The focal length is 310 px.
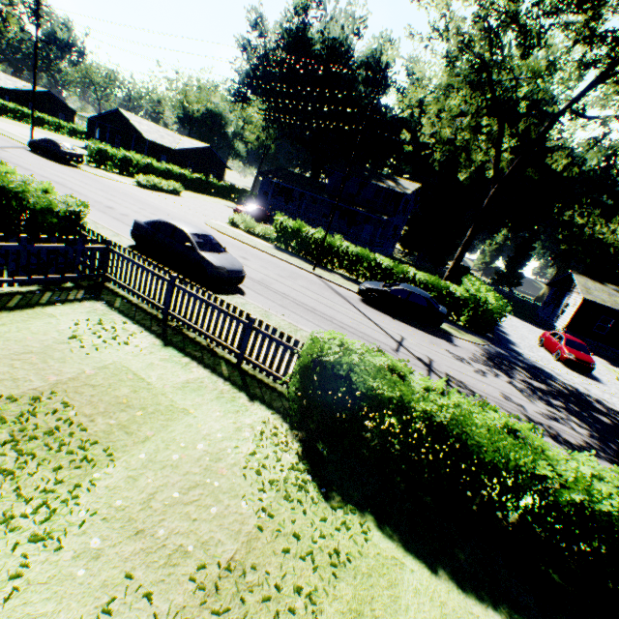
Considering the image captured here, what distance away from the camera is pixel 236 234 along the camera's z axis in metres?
23.0

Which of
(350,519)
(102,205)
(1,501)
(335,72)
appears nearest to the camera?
(1,501)

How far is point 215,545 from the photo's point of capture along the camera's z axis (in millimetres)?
3707

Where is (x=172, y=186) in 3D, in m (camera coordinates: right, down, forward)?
(-14.43, -13.00, 32.62)

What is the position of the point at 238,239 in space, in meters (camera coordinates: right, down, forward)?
(-4.95, -4.89, 21.56)

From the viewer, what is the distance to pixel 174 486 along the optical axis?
166 inches

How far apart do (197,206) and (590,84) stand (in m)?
29.5

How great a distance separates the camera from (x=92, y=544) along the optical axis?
3293 millimetres

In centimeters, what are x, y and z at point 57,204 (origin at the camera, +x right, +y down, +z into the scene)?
(-691, -288, 849)

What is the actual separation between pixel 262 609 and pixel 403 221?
47.2m

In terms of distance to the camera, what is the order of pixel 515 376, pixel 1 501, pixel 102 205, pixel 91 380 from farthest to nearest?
pixel 102 205
pixel 515 376
pixel 91 380
pixel 1 501

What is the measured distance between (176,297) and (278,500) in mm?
5507

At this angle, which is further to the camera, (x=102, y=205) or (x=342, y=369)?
(x=102, y=205)

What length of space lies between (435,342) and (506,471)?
416 inches

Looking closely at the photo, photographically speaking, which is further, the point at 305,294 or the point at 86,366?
the point at 305,294

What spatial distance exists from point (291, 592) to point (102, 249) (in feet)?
29.1

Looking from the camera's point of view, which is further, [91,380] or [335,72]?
[335,72]

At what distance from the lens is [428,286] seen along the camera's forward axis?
2025 centimetres

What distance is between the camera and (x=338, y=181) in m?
41.0

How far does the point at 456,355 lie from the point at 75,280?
1439 cm

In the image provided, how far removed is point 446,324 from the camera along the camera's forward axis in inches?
744

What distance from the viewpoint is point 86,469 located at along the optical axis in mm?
4004

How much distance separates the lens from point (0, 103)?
50188 mm
